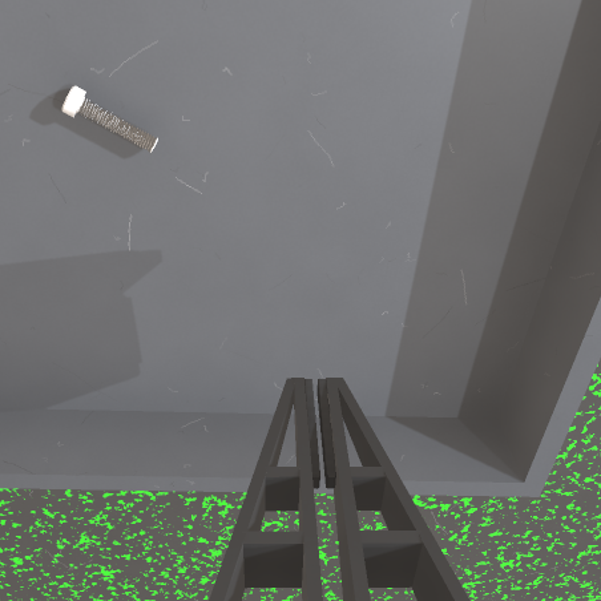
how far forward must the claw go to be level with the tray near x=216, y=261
Still 7.5 centimeters.

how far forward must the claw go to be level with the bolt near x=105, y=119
Still 7.0 centimeters.

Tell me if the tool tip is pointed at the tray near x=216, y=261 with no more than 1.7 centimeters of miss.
no

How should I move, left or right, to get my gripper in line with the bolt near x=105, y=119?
Left for the bolt near x=105, y=119.

